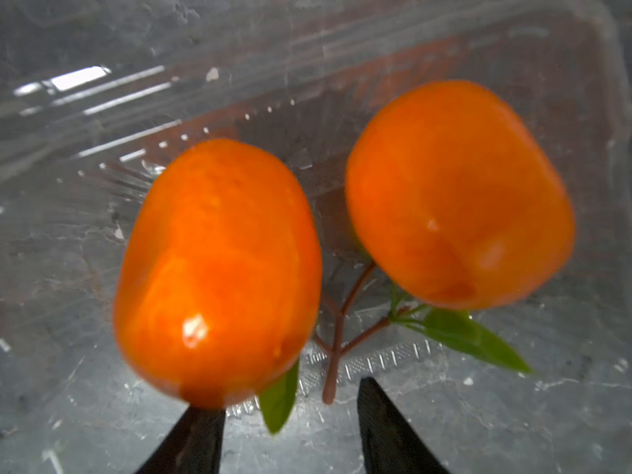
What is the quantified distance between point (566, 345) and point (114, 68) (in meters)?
0.237

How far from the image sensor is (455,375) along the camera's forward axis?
13.4 cm

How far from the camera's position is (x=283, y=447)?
0.419 ft

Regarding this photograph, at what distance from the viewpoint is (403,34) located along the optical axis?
0.379ft

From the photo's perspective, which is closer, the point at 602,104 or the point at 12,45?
the point at 12,45

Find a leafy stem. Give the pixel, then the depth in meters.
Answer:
(332, 374), 0.127 meters

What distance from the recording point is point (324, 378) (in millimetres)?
127

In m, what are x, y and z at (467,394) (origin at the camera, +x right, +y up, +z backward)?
(0.073, -0.072, -0.136)

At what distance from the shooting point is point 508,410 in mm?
139

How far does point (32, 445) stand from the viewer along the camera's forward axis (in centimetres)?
11.4

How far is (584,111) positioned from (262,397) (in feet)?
0.622

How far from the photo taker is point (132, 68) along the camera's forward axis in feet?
0.342

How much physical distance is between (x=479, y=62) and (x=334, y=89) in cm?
6.4

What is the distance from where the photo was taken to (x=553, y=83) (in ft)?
0.411

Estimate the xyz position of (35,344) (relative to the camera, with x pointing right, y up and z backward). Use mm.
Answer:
(-127, -45, -110)

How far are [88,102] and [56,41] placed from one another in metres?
0.025

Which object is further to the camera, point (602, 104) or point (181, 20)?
point (602, 104)
